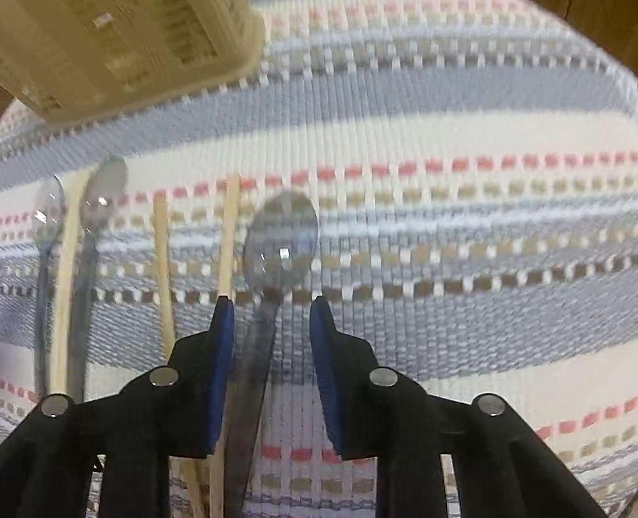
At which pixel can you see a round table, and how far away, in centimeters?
(509, 134), 15.8 centimeters

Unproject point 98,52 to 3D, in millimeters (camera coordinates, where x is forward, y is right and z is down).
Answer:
(152, -123, -117)

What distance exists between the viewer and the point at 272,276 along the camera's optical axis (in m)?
0.158

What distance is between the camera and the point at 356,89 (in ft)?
0.587

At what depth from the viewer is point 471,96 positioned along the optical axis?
167mm

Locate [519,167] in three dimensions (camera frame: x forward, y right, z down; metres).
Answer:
(0.153, 0.100, -0.041)

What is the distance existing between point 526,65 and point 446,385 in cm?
18.1

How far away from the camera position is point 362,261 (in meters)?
0.154

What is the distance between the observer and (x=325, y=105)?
0.179 metres

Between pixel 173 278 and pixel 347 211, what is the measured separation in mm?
89

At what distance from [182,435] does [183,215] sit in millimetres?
130

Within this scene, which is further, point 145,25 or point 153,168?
point 153,168

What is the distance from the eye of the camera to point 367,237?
6.18 inches

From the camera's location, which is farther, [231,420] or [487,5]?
[487,5]

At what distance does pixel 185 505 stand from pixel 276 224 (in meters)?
0.144

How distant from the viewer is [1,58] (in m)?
0.133

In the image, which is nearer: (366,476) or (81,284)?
(366,476)

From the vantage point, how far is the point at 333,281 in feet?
0.505

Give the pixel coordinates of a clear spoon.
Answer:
(275,245)
